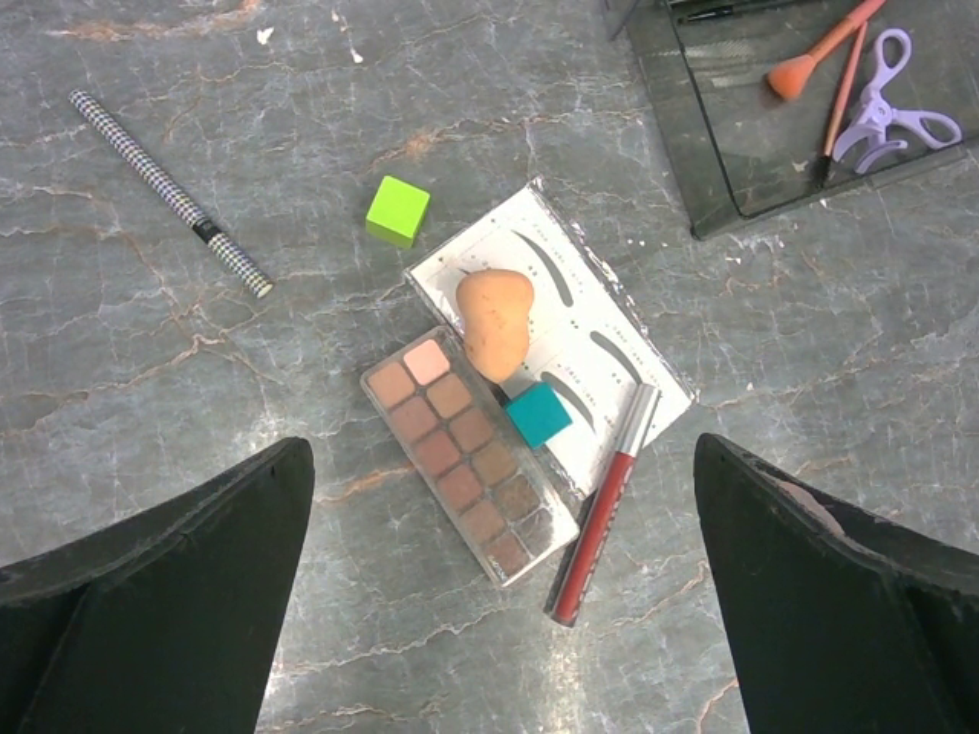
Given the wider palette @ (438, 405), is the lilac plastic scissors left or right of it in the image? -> Right.
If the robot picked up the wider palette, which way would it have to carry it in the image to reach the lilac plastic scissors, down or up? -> Up.
